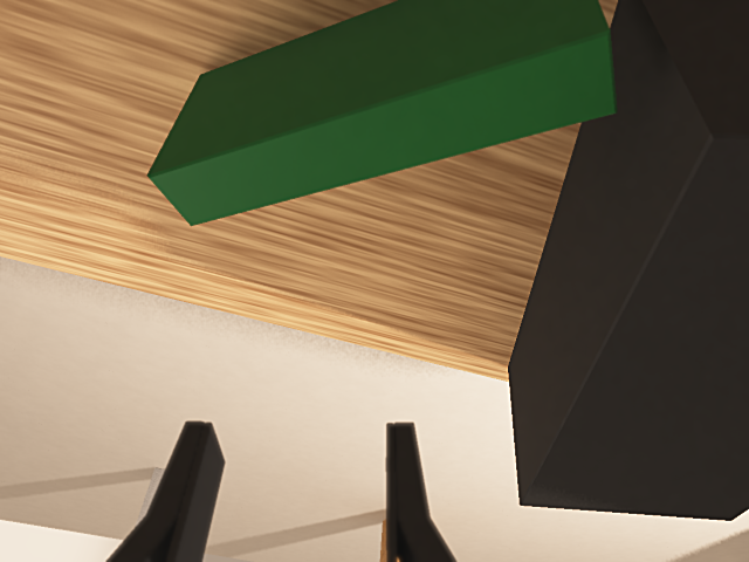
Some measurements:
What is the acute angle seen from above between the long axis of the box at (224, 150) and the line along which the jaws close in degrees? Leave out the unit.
22
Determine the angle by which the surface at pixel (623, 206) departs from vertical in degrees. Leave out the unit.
0
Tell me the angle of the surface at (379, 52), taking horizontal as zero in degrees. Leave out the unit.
90
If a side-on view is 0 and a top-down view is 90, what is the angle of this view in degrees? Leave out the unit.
40
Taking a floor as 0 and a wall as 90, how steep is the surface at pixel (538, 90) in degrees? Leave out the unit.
0
